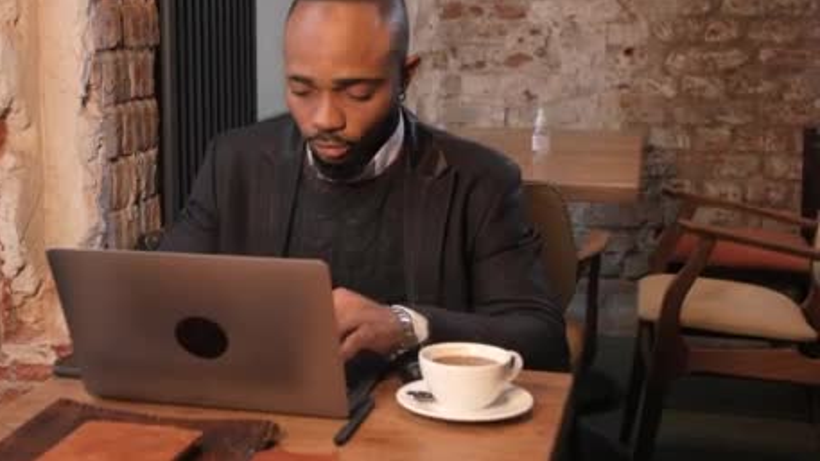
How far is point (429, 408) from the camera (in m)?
1.40
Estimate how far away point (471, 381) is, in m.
1.38
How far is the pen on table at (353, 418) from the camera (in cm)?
137.6
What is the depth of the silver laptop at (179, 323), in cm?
137.7
